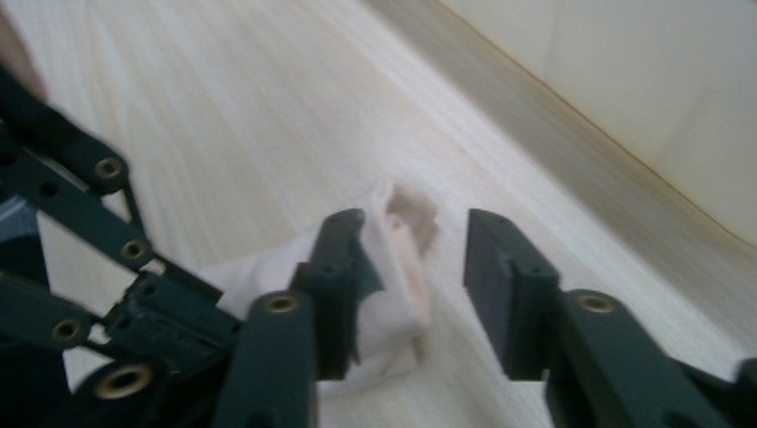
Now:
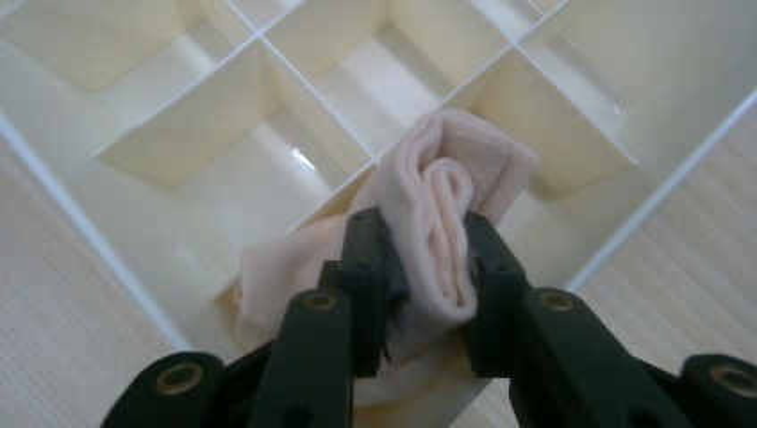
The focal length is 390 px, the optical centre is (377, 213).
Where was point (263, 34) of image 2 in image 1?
out of view
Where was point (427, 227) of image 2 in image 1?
moved
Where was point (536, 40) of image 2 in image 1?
out of view
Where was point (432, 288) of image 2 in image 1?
moved
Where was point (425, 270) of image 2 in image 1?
moved
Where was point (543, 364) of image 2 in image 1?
on the gripper
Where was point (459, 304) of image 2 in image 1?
moved
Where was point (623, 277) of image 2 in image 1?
out of view
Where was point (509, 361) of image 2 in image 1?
on the gripper
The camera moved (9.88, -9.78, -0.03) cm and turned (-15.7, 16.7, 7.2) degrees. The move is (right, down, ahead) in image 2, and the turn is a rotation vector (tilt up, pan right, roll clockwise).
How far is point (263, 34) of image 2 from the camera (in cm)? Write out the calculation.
Match in image 1: out of view, so can't triangulate
Estimated depth ~ 12.8 cm
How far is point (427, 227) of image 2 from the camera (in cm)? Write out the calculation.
Match in image 1: it moved, so can't triangulate
Estimated depth ~ 8.6 cm
